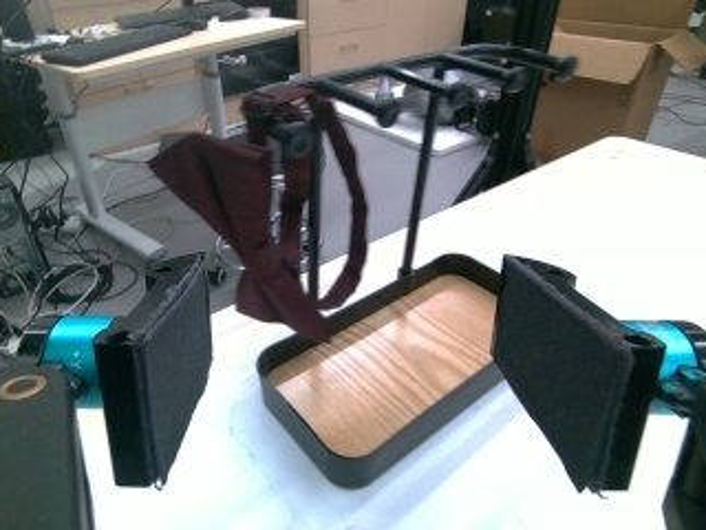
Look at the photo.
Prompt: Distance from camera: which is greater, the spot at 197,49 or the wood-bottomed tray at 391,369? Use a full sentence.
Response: When the spot at 197,49 and the wood-bottomed tray at 391,369 are compared by camera distance, the farther is the spot at 197,49.

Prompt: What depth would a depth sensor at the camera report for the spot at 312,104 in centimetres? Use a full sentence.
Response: The spot at 312,104 appears at a camera distance of 21.0 centimetres.

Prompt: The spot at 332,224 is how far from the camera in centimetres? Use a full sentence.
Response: The spot at 332,224 sits 179.4 centimetres from the camera.

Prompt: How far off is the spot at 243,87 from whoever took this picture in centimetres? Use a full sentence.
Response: Measured from the camera, the spot at 243,87 is 274.5 centimetres away.

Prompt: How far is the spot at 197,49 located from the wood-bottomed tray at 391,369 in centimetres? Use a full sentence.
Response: distance from the spot at 197,49 to the wood-bottomed tray at 391,369 is roughly 129.4 centimetres

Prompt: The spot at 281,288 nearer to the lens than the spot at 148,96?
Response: Yep.

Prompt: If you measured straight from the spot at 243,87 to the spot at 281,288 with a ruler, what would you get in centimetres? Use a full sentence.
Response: Measured point to point, the spot at 243,87 and the spot at 281,288 are 279.7 centimetres apart.

